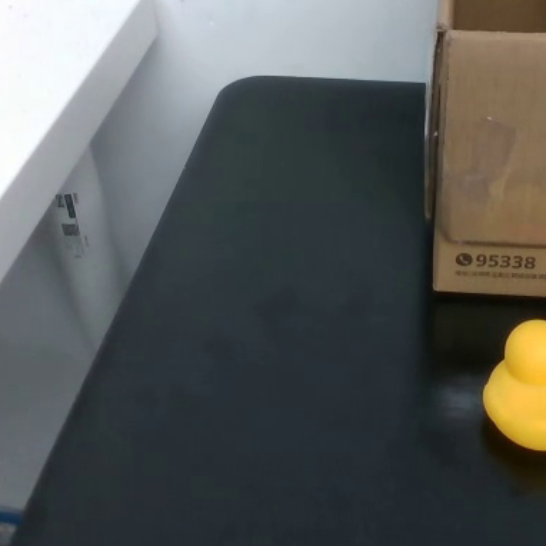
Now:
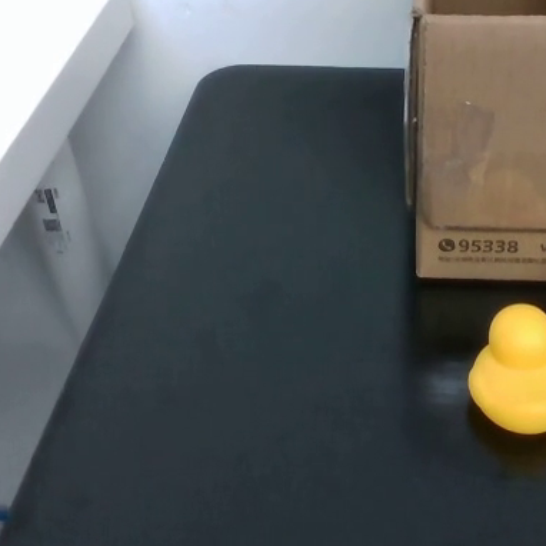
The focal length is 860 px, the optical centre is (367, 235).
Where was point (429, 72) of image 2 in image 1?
[452, 86]
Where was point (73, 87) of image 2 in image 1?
[97, 94]
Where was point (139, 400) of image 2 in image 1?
[154, 406]
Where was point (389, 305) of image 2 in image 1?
[405, 317]
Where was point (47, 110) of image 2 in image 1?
[71, 116]
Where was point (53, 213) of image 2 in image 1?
[72, 218]
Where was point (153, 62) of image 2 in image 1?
[176, 71]
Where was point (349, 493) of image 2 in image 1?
[361, 505]
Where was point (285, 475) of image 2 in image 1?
[298, 484]
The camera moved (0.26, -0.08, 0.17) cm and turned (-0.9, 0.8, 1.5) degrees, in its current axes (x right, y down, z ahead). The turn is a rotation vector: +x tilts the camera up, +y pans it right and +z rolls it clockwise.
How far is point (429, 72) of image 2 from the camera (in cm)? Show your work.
Same point in image 1: (452, 86)
Lens distortion: small
Without the rotation = (452, 86) rotated by (0.9, -0.8, -1.5) degrees = (436, 70)
Shift in x = 436 - 429 = 7 px, too small to triangulate
Depth by eye ≈ 35.3 cm
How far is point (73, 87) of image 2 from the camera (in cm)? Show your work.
Same point in image 1: (97, 94)
Lens distortion: small
Without the rotation = (97, 94) rotated by (0.9, -0.8, -1.5) degrees = (79, 87)
Shift in x = 79 - 73 = 6 px, too small to triangulate
Depth by eye ≈ 52.9 cm
